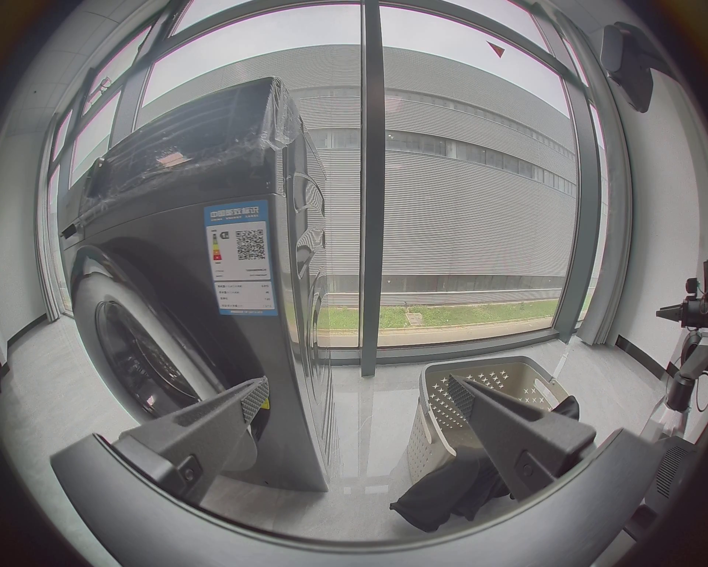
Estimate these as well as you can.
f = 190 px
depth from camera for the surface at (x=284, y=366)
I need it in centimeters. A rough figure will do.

approximately 20 centimeters

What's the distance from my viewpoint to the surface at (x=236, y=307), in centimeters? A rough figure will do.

approximately 17 centimeters

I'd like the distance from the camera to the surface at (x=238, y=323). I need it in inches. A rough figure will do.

approximately 7 inches

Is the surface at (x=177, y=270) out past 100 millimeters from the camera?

yes

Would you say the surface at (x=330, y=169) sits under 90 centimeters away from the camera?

yes

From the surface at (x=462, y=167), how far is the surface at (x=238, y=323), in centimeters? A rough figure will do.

approximately 99 centimeters

